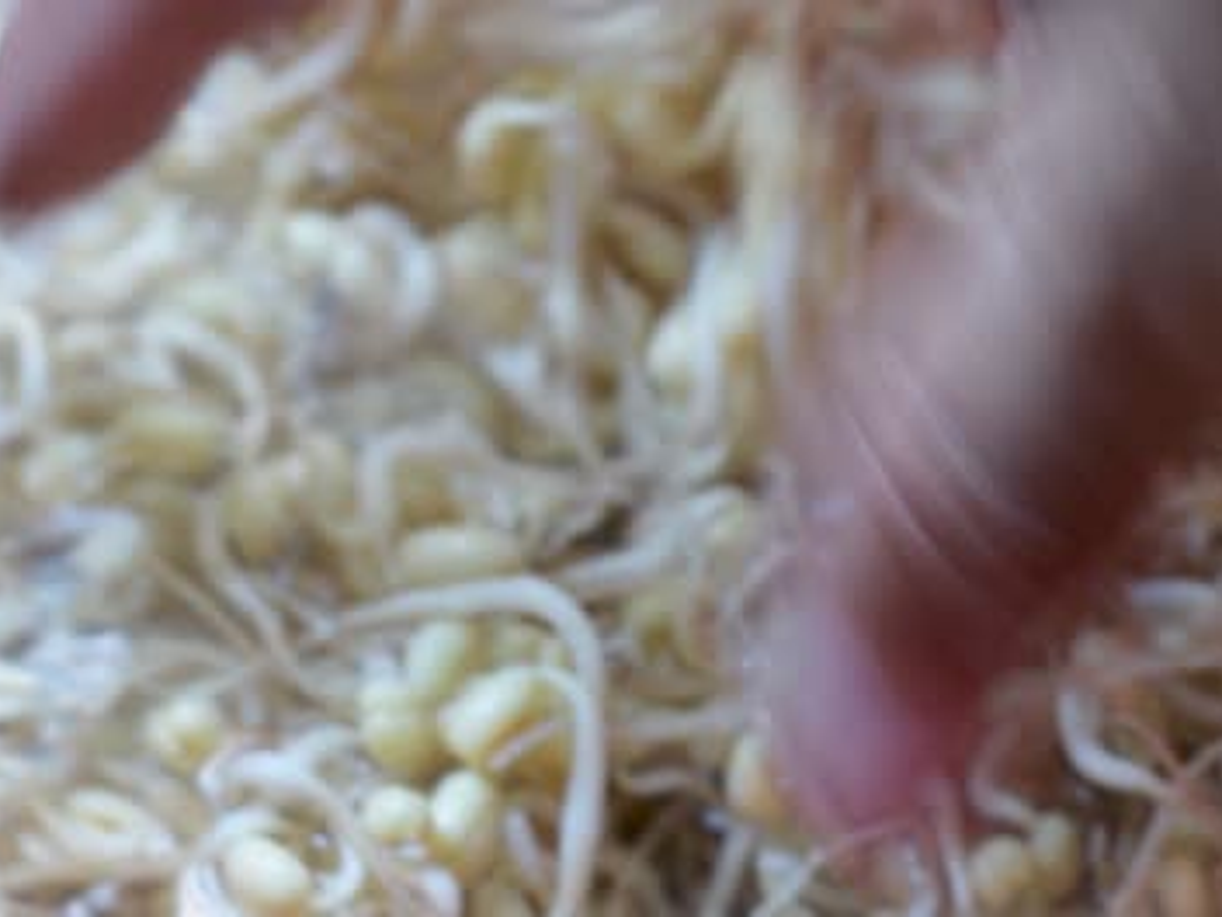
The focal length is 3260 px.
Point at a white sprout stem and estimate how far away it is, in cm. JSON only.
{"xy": [251, 602], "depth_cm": 21.8}
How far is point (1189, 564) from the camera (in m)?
0.22
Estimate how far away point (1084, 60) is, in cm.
16.3
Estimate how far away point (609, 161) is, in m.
0.24
